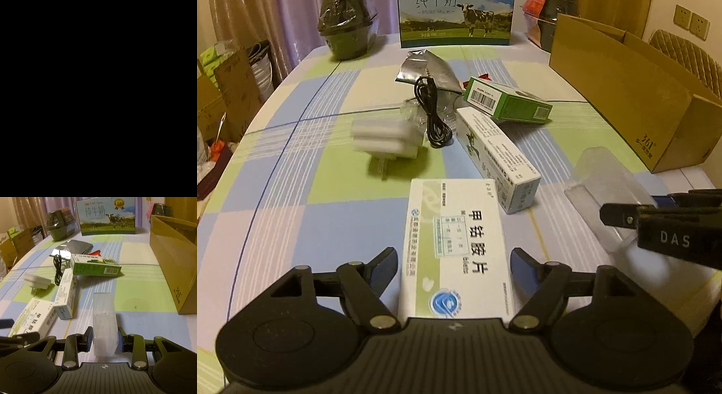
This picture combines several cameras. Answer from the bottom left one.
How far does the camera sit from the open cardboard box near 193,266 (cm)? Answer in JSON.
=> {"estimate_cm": 13.6}
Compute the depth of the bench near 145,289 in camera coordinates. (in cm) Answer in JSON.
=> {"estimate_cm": 25.8}
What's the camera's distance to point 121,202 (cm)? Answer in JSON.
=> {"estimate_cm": 41.5}
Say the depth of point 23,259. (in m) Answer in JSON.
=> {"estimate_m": 0.514}
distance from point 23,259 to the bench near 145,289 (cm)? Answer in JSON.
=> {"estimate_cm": 58.7}
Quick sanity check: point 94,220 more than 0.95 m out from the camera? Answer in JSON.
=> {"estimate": false}
